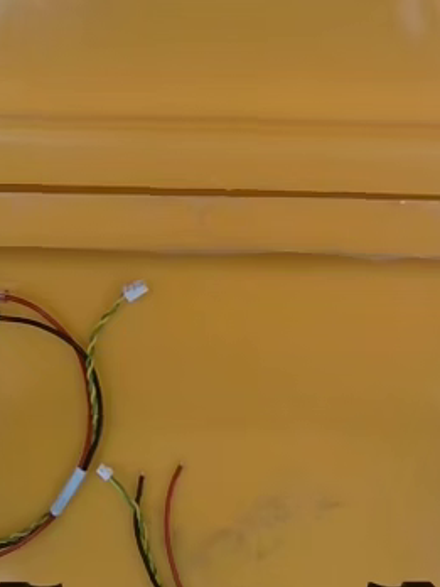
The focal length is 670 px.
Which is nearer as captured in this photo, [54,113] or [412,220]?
[412,220]

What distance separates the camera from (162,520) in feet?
0.90

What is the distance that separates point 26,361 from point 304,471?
0.389ft

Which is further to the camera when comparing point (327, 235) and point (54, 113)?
point (54, 113)

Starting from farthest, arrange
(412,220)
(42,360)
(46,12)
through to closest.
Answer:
(42,360) → (46,12) → (412,220)

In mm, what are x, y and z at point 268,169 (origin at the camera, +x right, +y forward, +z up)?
(13, 179, 33)

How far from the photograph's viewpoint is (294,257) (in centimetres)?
24.9

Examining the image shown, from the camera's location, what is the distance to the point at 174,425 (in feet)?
0.87

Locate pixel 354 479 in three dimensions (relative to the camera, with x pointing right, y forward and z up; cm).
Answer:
(5.4, 27.0, -7.5)

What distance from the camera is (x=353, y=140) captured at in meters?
0.18

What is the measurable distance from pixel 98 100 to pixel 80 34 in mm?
23

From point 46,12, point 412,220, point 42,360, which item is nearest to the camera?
point 412,220

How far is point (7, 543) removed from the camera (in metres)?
0.28

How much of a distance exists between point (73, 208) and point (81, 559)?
166 millimetres

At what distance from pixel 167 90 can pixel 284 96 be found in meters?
0.04

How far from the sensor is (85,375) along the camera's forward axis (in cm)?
26.0

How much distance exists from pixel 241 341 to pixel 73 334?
6.5 centimetres

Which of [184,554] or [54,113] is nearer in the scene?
[54,113]

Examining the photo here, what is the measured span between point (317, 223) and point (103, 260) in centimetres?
9.8

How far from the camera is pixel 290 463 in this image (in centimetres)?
26.8

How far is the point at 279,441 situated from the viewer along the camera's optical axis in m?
0.27

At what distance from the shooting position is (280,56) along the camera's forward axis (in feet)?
0.76

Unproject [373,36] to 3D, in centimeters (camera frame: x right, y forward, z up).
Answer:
(5.4, 23.0, 9.0)
